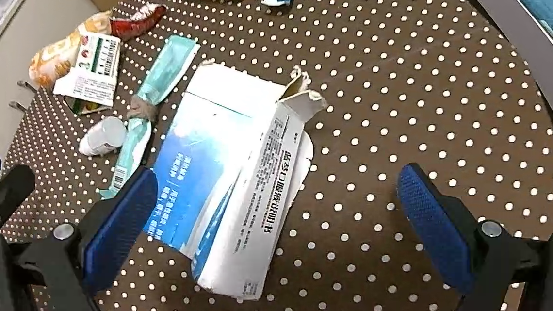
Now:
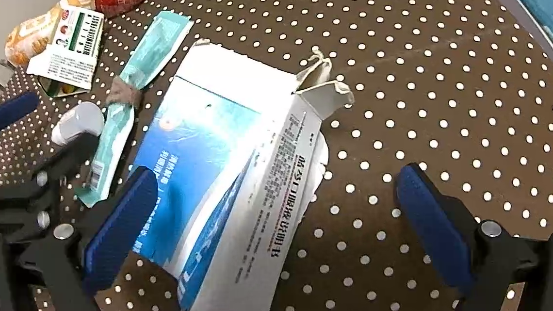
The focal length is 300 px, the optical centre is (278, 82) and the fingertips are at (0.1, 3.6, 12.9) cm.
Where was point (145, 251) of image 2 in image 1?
[165, 237]
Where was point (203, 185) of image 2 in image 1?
[212, 179]
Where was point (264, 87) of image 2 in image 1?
[259, 97]
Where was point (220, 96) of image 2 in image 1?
[224, 106]
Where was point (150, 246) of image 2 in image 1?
[169, 233]
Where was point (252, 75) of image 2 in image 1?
[250, 88]
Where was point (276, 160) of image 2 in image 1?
[264, 154]
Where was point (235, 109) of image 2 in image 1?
[235, 117]
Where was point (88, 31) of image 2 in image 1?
[106, 54]
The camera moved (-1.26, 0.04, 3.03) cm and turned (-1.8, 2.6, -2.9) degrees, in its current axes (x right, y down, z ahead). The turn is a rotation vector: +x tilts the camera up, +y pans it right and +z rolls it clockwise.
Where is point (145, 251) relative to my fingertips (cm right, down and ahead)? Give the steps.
Same point in image 1: (165, 237)
Lens distortion: too large to triangulate
Estimated depth ≈ 12.1 cm
Right of the camera ≈ -6.6 cm
Down from the camera ≈ 8.4 cm
From the fingertips = (right, down, depth) - fingertips = (-6.6, 8.4, 12.1) - (0.1, 3.6, 12.9) = (-6.7, 4.8, -0.8) cm
Would the fingertips close on that exact spot? no
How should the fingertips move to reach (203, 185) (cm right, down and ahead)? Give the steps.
Same point in image 1: (212, 179)
Lens distortion: small
Without the rotation = (212, 179) rotated by (1.8, -2.6, 2.9) degrees = (194, 166)
Parallax in y = 166 - 185 = -19 px
Pixels from centre = 166 - 82 = 84 px
Depth = (focal length × move down - pixels from centre × move ahead) / parallax = (300 × 0.04 - 84 × 3.03) / (-19) = (12 - 254.52) / (-19) = -242.52 / (-19) = 12.8 cm
Right of the camera ≈ -3.4 cm
Down from the camera ≈ 4.7 cm
From the fingertips = (right, down, depth) - fingertips = (-3.4, 4.7, 12.8) - (0.1, 3.6, 12.9) = (-3.5, 1.1, -0.1) cm
Would the fingertips close on that exact spot? maybe
